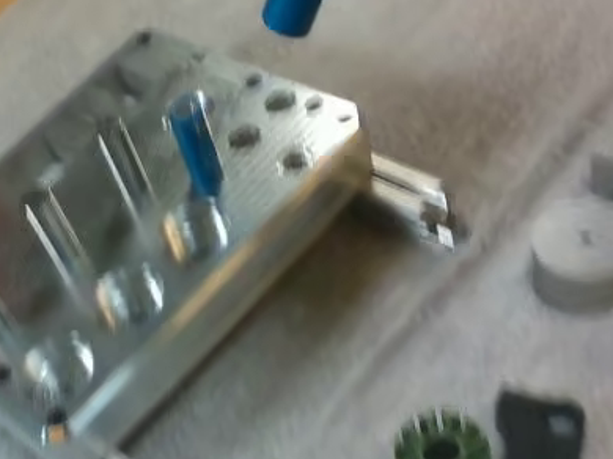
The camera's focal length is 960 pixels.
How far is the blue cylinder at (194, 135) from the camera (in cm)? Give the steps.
True span: about 5.4 cm
Edges: (185, 94), (207, 196)
Span in the image = sqrt((207 - 185)^2 + (196 - 94)^2) = 104 px
Distance from the camera = focal length * true span / span in the image = 960 * 5.4 / 104 = 49.8 cm
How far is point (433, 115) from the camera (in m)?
0.581
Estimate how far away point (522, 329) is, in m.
0.482
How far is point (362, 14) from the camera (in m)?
0.649
